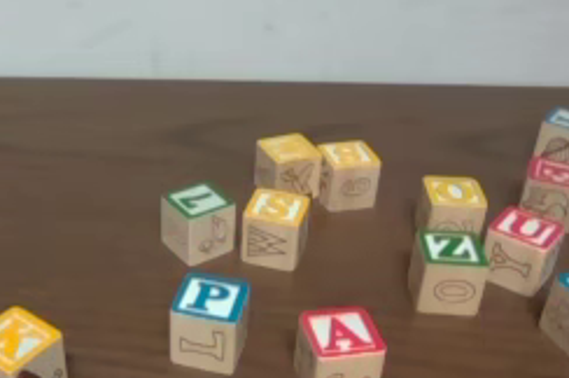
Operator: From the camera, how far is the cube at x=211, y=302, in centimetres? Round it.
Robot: Looks like 33 centimetres.
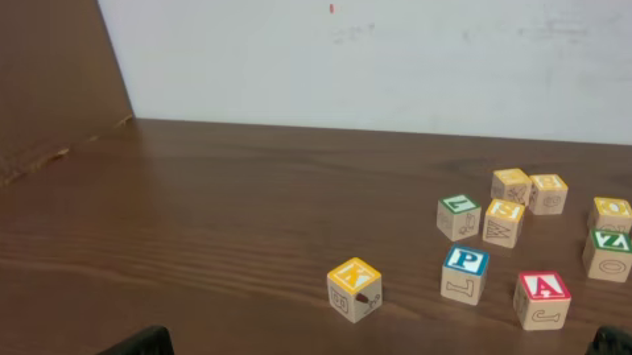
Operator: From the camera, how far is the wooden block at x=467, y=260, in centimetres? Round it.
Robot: Looks like 33 centimetres.
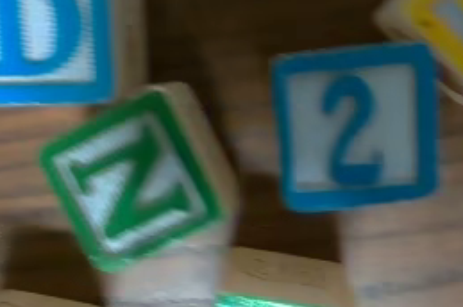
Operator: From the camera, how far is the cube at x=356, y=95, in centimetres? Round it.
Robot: Looks like 11 centimetres.
